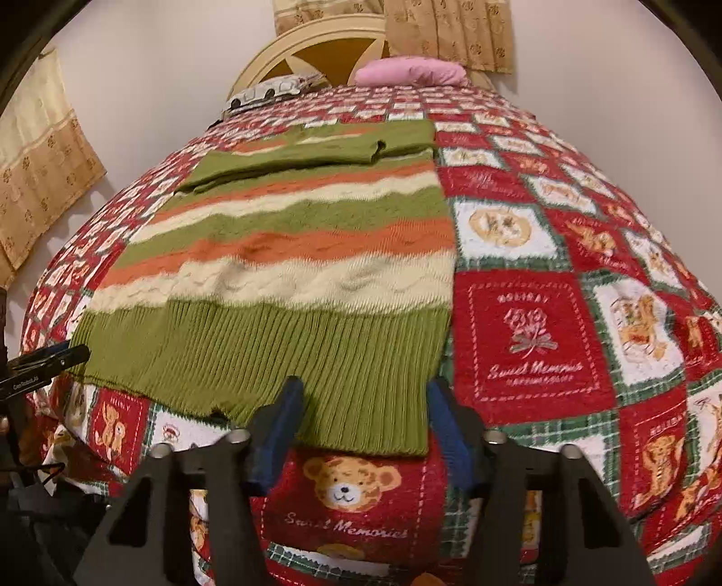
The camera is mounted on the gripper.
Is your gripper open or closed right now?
It is open.
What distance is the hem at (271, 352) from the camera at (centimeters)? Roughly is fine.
The camera is 15 cm from the hem at (271, 352).
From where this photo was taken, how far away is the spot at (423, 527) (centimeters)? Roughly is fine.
Roughly 9 cm.
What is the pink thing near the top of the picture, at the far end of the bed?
It is a pink pillow.
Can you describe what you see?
A striped green, orange and cream knitted garment lies on a bed with a red patchwork-patterned cover, with pillows and a headboard at the far end and curtains on the walls.
